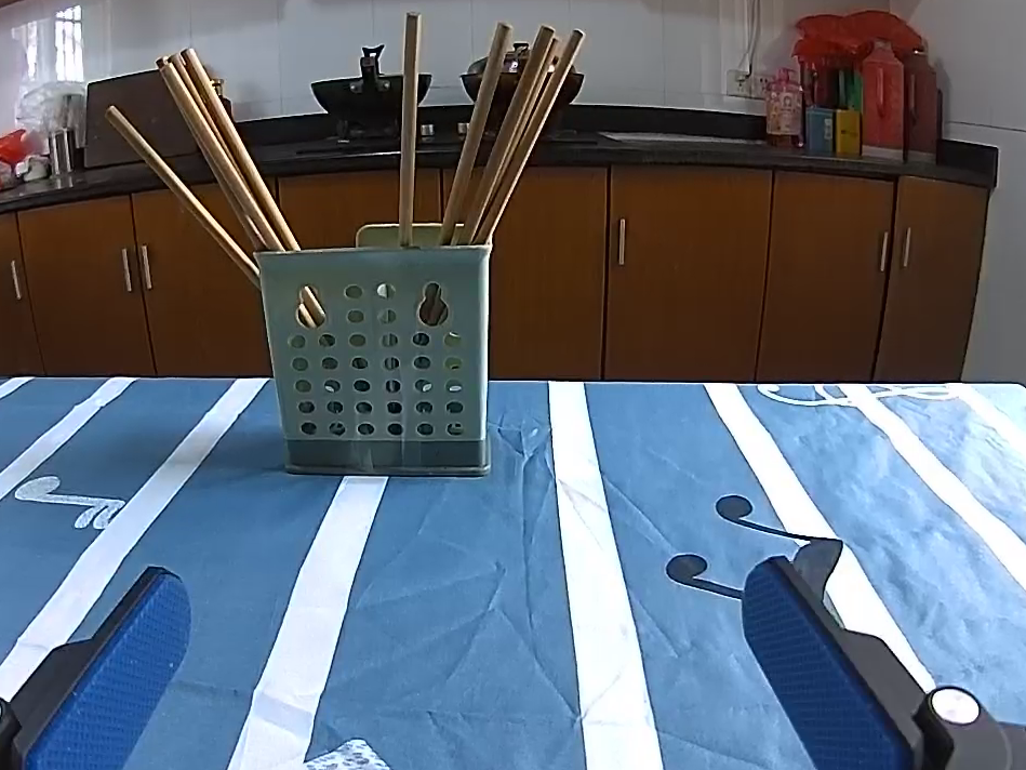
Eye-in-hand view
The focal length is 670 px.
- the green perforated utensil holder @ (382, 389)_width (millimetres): 124
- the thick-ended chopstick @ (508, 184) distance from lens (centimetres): 33.2
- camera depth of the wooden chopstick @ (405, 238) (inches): 13.5
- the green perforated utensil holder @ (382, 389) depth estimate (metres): 0.381
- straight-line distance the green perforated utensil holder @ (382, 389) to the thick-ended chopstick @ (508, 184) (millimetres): 136
